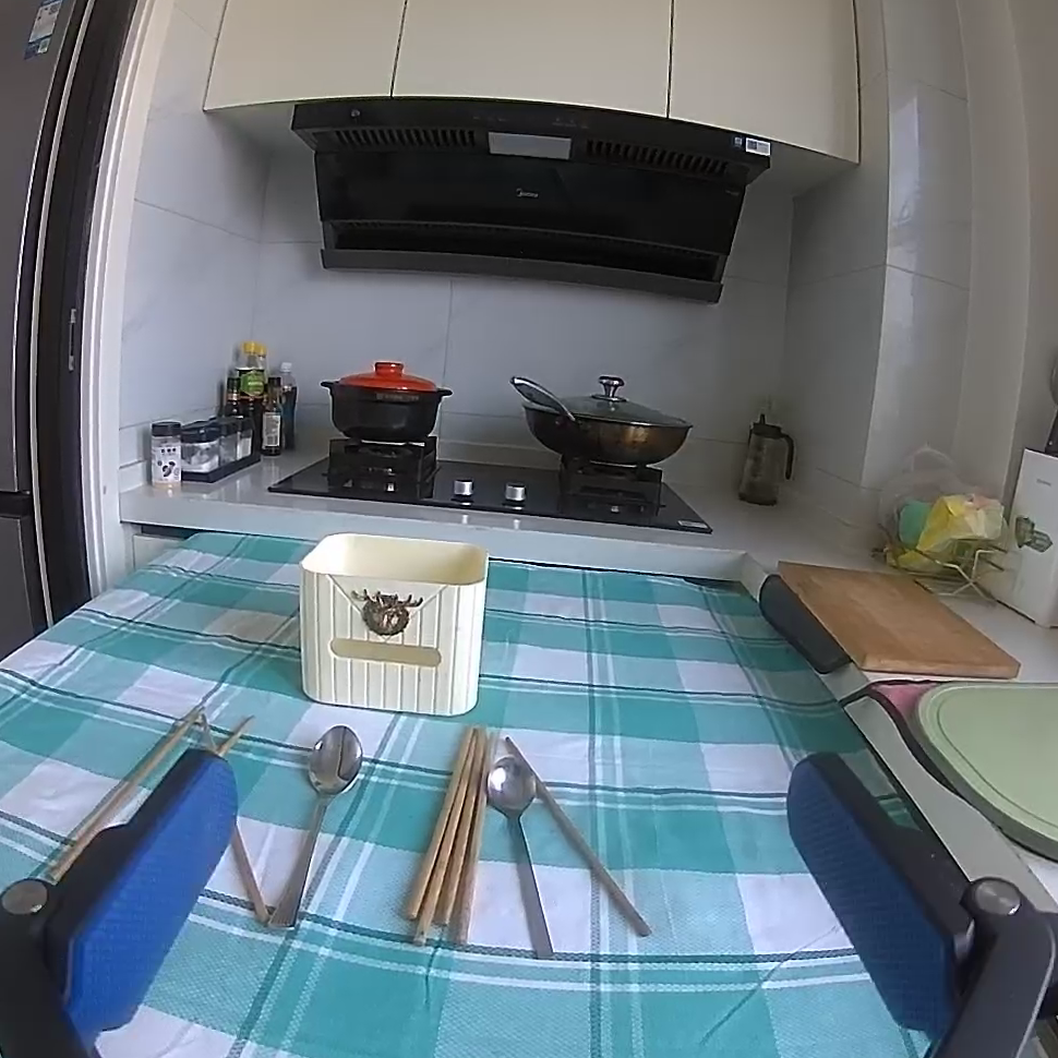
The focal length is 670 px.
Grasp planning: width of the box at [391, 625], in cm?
15.4 centimeters
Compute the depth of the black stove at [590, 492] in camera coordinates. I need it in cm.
119.1 centimeters
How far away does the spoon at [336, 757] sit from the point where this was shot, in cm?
46.8 centimeters
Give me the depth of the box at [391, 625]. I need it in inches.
21.4 inches
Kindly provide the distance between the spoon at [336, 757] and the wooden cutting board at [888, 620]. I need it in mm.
595 millimeters
